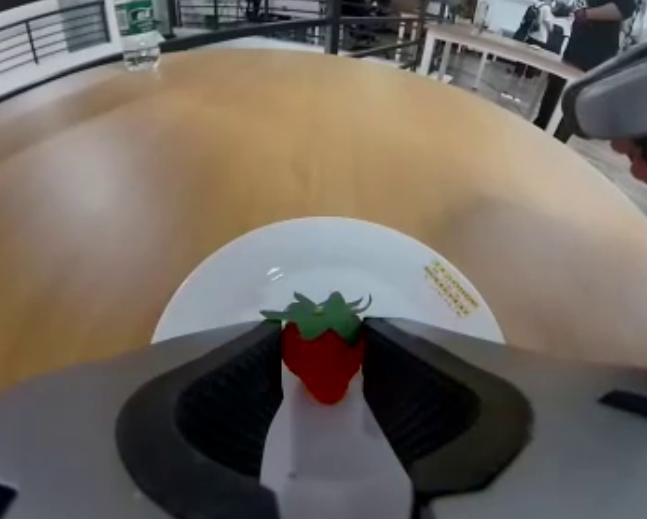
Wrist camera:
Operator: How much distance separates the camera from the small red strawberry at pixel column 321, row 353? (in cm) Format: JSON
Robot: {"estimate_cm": 10.9}
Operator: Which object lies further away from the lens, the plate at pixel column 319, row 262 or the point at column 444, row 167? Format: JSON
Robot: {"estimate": "point at column 444, row 167"}
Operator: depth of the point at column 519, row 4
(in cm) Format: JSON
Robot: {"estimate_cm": 325.6}
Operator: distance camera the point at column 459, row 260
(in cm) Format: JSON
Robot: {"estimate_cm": 16.4}
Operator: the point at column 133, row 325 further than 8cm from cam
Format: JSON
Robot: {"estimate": true}
